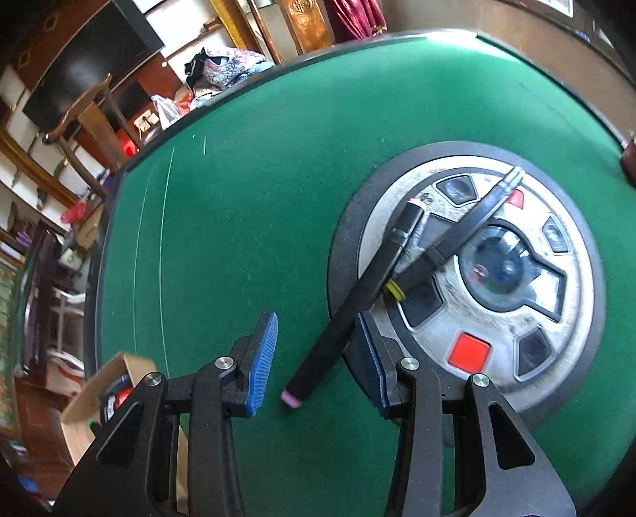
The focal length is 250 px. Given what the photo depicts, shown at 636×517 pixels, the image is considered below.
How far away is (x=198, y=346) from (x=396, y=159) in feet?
0.714

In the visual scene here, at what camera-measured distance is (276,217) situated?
19.3 cm

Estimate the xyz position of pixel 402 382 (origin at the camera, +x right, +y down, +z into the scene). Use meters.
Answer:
(0.030, 0.042, 0.073)

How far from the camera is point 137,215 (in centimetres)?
27.2

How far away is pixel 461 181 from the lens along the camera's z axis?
15.7 cm

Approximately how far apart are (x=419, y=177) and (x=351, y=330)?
125mm

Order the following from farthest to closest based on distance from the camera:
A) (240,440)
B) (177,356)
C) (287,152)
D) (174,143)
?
(174,143)
(287,152)
(177,356)
(240,440)

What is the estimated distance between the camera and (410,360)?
0.257 ft

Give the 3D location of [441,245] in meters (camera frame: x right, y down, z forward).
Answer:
(0.075, -0.009, 0.131)

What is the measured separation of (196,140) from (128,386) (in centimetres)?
32.4

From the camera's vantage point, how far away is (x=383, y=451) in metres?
0.106

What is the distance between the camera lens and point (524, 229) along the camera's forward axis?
12.8cm

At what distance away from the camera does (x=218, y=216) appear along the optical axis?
0.702 feet

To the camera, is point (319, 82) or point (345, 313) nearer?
point (345, 313)

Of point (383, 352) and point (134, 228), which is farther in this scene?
point (134, 228)

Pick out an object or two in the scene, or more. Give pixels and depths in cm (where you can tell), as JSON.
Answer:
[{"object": "green table", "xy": [246, 199], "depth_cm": 21.2}, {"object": "black marker", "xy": [349, 310], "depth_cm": 13.3}, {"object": "cardboard box", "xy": [107, 393]}]

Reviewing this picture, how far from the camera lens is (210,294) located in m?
0.182

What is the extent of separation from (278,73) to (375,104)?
21.5 centimetres
